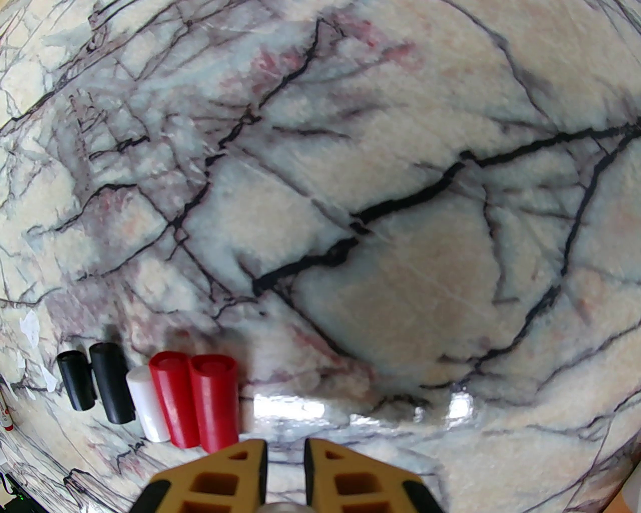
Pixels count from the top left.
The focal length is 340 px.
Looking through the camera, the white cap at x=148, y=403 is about 4.6 inches away.
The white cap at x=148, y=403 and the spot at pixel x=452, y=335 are 4.5 inches apart.
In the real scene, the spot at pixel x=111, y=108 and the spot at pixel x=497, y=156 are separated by 5.8 inches, point to point.
